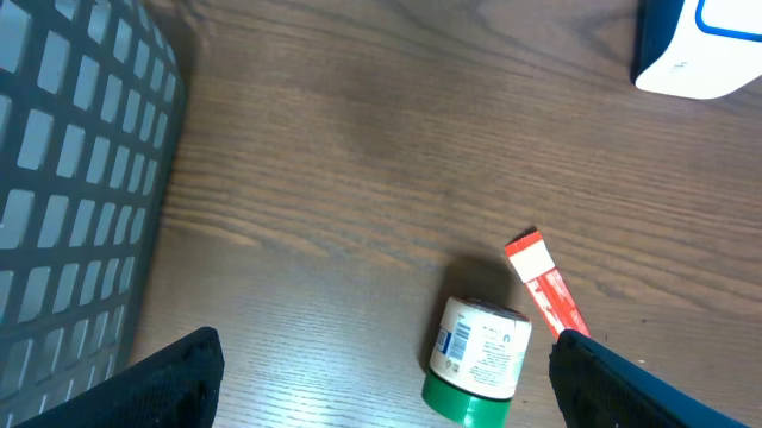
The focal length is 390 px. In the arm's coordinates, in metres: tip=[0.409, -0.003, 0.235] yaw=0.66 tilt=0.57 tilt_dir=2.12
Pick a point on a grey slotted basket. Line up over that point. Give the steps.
Grey slotted basket: pixel (93, 90)
Going straight down, the gripper lands at: (363, 282)
Offset right in the image: about -0.146 m
Offset up in the image: about 0.110 m
Image right, in the arm's axes = (cos(yaw), sin(yaw)) = (cos(0.66), sin(0.66)) = (0.790, 0.613)
Image up, in the arm's axes = (-sin(yaw), cos(yaw)) = (-0.613, 0.790)
Move = offset right * image right + offset up * image up = -0.146 * (0.790, 0.613) + 0.110 * (-0.613, 0.790) = (-0.183, -0.003) m
New position = tip + move = (0.409, -0.003) + (-0.183, -0.003) = (0.226, -0.006) m
Length of the move = sqrt((-0.183)^2 + (-0.003)^2) = 0.183 m
Lined up to begin with (within 0.02 m)? 0.183 >= 0.02, so no
